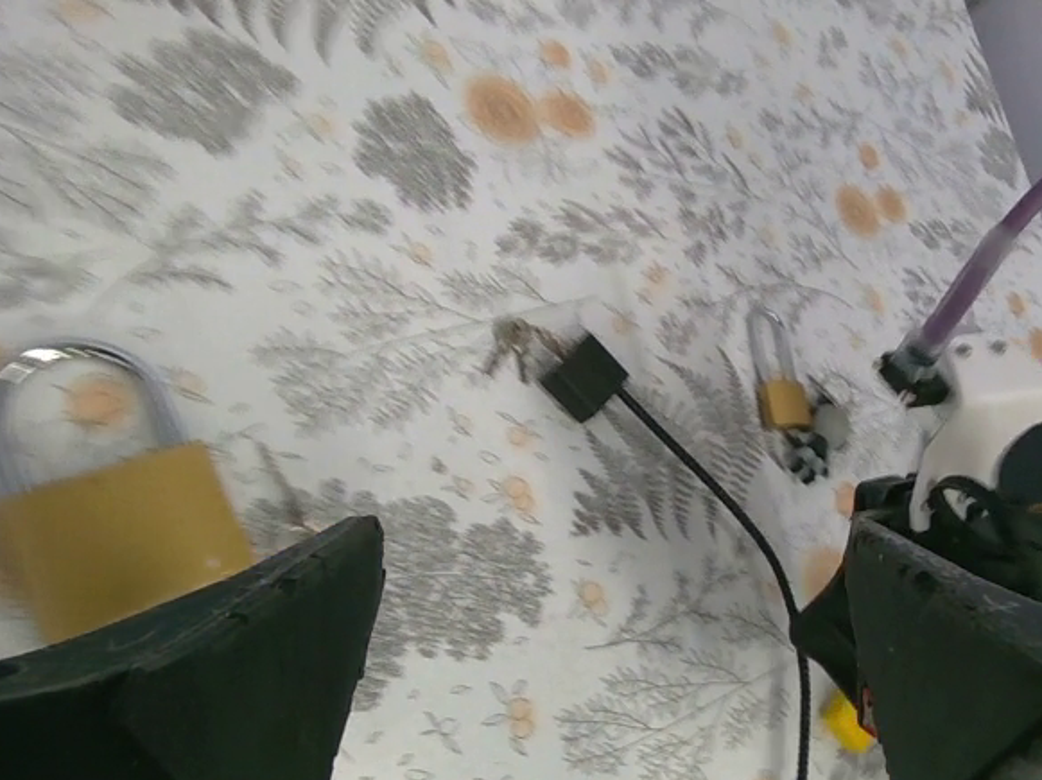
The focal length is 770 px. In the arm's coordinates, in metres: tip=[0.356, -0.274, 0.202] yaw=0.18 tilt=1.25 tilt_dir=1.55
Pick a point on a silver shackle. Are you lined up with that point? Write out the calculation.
Silver shackle: at (42, 357)
Going straight down, the gripper lands at: (363, 618)
Error right in the picture ≈ -0.122 m
Error up in the picture ≈ 0.084 m
Picture right, in the arm's axes = (cos(yaw), sin(yaw)) = (cos(0.18), sin(0.18)) = (0.984, 0.179)
Picture up, in the arm's axes = (-sin(yaw), cos(yaw)) = (-0.179, 0.984)
Move = error right × picture right + error up × picture up = -0.122 × (0.984, 0.179) + 0.084 × (-0.179, 0.984) = (-0.135, 0.061) m
Target = tip + move = (0.356, -0.274) + (-0.135, 0.061) = (0.221, -0.213) m
Distance to move = √((-0.135)² + 0.061²) = 0.148 m
Lined up (within 0.02 m)? 0.148 ≥ 0.02, so no
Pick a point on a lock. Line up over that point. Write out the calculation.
Lock: at (121, 537)
Going straight down, the gripper lands at: (363, 618)
Error right in the picture ≈ -0.087 m
Error up in the picture ≈ 0.021 m
Picture right, in the arm's axes = (cos(yaw), sin(yaw)) = (cos(0.18), sin(0.18)) = (0.984, 0.179)
Picture up, in the arm's axes = (-sin(yaw), cos(yaw)) = (-0.179, 0.984)
Move = error right × picture right + error up × picture up = -0.087 × (0.984, 0.179) + 0.021 × (-0.179, 0.984) = (-0.089, 0.005) m
Target = tip + move = (0.356, -0.274) + (-0.089, 0.005) = (0.267, -0.269) m
Distance to move = √((-0.089)² + 0.005²) = 0.089 m
Lined up to begin with (within 0.02 m)? 0.089 ≥ 0.02, so no
